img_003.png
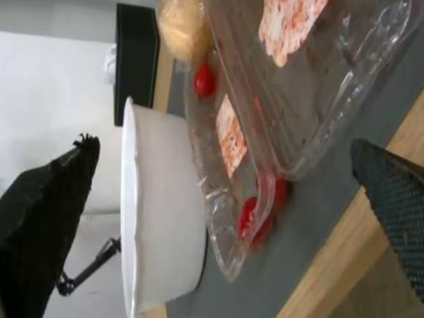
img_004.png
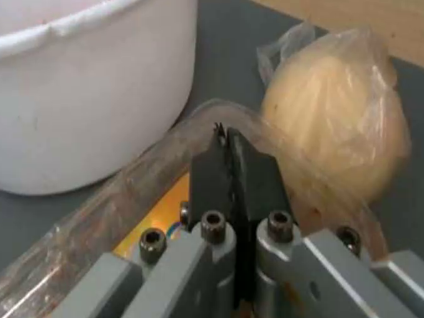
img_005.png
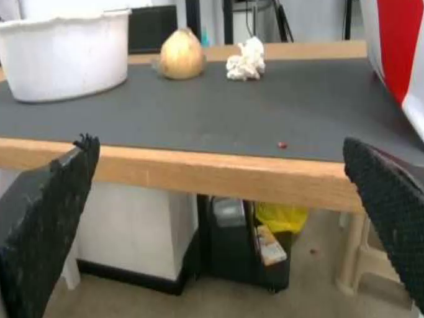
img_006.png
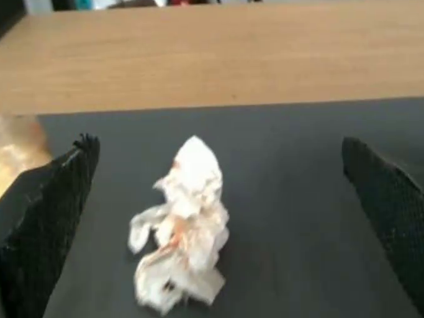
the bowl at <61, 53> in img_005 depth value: 428 millimetres
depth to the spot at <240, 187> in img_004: 106 millimetres
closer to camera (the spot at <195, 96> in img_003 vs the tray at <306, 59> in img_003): The tray at <306, 59> in img_003
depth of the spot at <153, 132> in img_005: 333 millimetres
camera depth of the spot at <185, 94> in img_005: 445 millimetres
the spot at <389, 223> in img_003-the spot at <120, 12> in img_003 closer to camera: The spot at <389, 223> in img_003
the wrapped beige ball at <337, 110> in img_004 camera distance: 146 millimetres
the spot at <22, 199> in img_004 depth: 197 millimetres
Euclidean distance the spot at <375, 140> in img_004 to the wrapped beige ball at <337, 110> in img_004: 22 millimetres
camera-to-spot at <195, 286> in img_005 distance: 1276 millimetres
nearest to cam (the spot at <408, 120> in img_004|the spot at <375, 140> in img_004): The spot at <375, 140> in img_004
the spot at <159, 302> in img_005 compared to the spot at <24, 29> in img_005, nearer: The spot at <24, 29> in img_005
